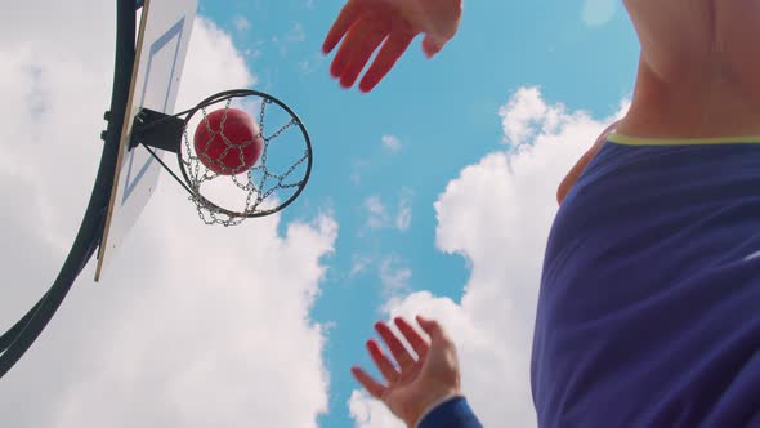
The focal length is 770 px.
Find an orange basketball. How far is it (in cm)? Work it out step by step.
Position in the image: (228, 142)
Edges: (199, 125), (258, 159)
Size in the image = √((258 − 199)² + (159 − 125)²) = 68 px
Actual size ≈ 24.0 cm
Depth = focal length × actual size ÷ size in the image = 770 × 24.0 ÷ 68 = 271.8 cm
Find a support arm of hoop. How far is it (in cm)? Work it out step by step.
Position in the image: (156, 130)
Edges: (132, 128), (180, 134)
Size in the image = √((180 − 132)² + (134 − 128)²) = 48 px
Actual size ≈ 17.1 cm
Depth = focal length × actual size ÷ size in the image = 770 × 17.1 ÷ 48 = 274.3 cm
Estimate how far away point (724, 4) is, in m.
1.336
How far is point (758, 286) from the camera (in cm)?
118.6
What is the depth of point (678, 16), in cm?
134.2
